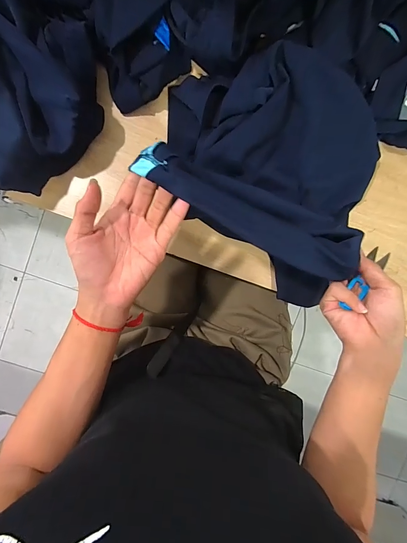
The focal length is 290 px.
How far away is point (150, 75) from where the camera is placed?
0.44 m

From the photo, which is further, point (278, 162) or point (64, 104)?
point (278, 162)

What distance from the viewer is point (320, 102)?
0.47 meters

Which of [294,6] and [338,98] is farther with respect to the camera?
[338,98]

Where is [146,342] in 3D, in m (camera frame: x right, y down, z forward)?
(-0.103, 0.129, 0.533)

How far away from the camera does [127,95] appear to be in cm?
45.4

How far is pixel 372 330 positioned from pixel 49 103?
52.0cm

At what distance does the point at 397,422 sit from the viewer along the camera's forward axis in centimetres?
159.0

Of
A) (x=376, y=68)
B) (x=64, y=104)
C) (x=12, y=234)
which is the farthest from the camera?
(x=12, y=234)

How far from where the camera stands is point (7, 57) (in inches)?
15.36

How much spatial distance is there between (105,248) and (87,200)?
0.06 metres

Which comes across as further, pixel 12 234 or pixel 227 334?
pixel 12 234

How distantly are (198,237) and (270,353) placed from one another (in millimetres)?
256

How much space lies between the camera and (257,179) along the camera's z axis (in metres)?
0.45

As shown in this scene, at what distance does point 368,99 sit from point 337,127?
6.0 cm

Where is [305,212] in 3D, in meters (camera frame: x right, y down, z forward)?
(0.135, -0.078, 0.388)

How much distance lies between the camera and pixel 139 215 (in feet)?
1.15

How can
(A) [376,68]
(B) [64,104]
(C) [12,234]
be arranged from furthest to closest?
(C) [12,234], (A) [376,68], (B) [64,104]

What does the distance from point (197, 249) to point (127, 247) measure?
18.0 cm

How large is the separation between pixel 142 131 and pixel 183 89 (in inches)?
3.66

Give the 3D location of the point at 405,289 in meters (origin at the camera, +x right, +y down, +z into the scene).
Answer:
(0.387, 0.035, 0.561)

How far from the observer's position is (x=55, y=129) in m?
0.42

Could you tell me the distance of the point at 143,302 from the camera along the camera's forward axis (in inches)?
21.68
